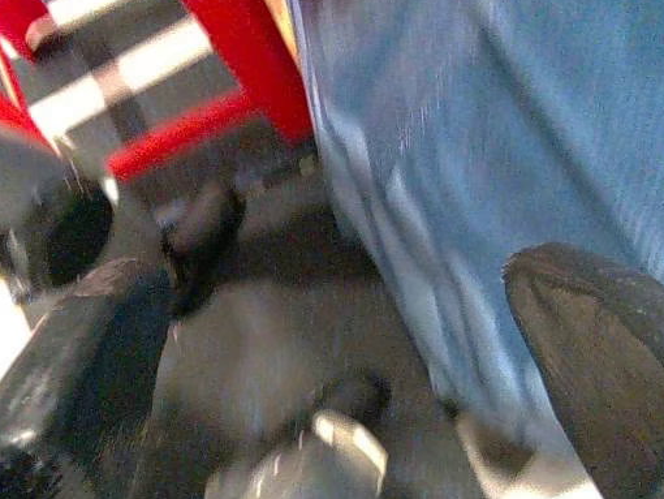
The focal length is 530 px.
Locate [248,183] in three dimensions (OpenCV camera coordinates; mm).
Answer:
(-120, -93, 745)

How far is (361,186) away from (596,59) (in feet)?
0.79

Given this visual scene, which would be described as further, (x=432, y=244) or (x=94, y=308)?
(x=432, y=244)

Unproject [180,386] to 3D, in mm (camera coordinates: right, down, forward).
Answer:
(-211, 191, 717)

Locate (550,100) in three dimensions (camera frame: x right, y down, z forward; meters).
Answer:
(0.075, -0.051, 0.188)

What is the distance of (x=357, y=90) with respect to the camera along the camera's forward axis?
0.33 m

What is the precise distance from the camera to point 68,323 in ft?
0.22

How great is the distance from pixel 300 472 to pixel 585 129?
0.653 feet

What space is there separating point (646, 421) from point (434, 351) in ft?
1.23

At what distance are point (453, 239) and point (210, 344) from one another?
50.6cm

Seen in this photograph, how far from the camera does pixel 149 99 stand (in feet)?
2.62

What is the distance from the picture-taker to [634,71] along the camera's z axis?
0.16m

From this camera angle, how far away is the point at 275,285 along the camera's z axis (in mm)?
720

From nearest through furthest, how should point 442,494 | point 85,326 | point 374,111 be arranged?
point 85,326
point 374,111
point 442,494

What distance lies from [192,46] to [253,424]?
0.56 metres

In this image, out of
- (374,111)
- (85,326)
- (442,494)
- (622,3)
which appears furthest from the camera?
(442,494)

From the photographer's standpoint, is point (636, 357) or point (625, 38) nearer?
point (636, 357)

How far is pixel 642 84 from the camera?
0.16 m

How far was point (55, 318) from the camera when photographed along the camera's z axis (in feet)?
0.22

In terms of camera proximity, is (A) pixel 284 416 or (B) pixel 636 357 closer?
(B) pixel 636 357

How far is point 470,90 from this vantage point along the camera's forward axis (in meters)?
0.23

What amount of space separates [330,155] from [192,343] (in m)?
0.41

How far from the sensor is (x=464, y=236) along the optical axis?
281mm
